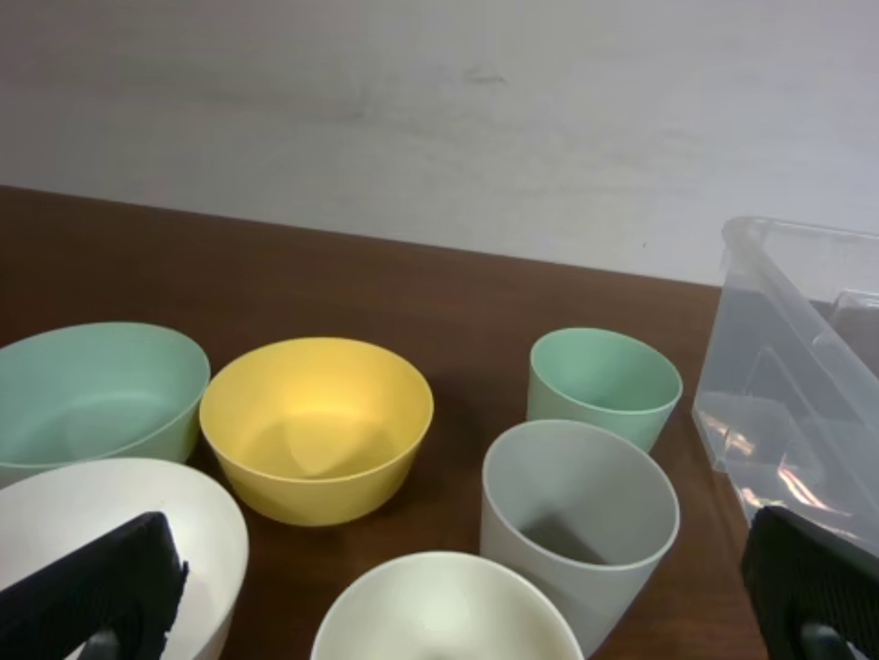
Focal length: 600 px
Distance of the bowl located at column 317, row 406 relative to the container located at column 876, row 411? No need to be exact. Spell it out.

twenty-nine centimetres

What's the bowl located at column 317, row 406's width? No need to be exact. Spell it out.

eleven centimetres

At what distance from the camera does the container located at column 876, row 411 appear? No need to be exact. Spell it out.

twenty-one centimetres

